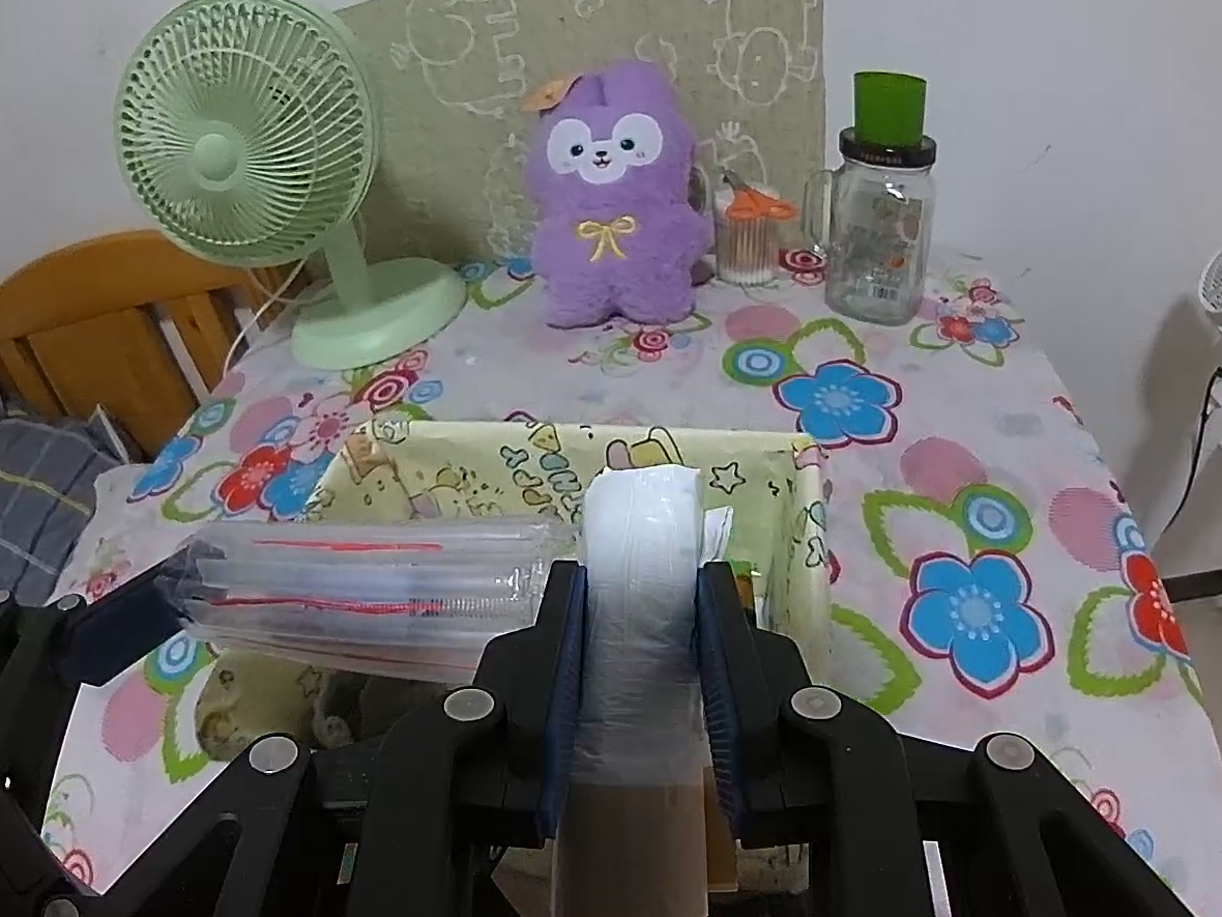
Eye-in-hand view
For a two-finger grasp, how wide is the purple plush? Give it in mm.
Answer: 119 mm
